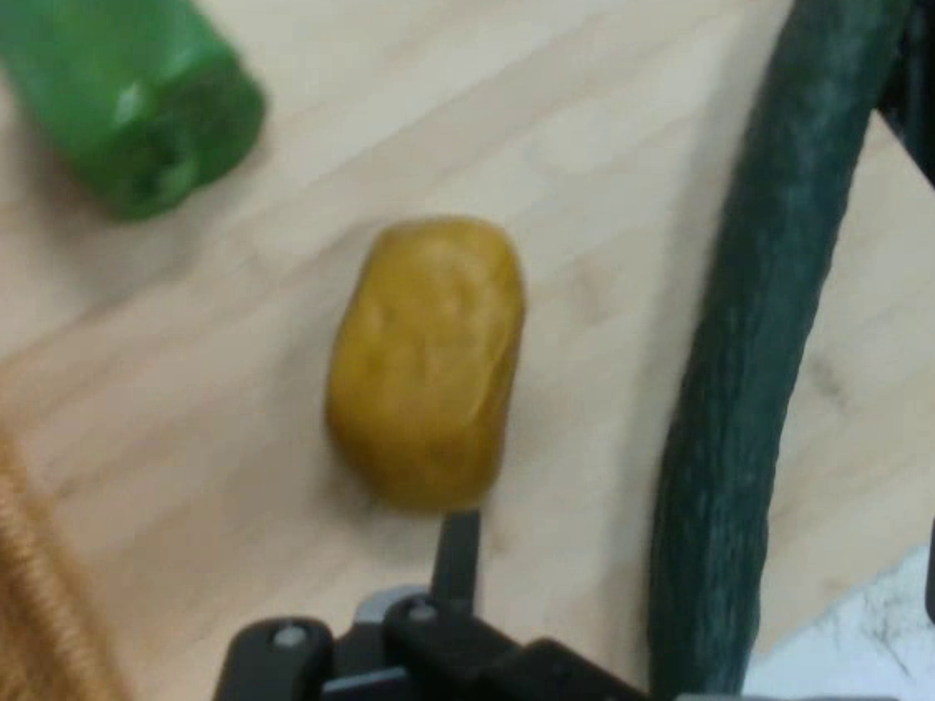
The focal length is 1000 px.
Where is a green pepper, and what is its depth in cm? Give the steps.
Pixel: (123, 87)
Edge pixels: (40, 129), (195, 4)
Apparent size = sqrt((195 - 40)**2 + (129 - 4)**2) = 199 px
True size ~ 5.8 cm
Distance = focal length * true size / apparent size = 1000 * 5.8 / 199 = 29.1 cm
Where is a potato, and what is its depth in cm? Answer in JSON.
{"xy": [424, 361], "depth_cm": 29.3}
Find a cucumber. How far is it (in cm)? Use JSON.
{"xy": [764, 344], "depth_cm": 31.1}
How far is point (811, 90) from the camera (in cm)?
32.7
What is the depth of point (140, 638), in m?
0.322
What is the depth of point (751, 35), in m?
0.372
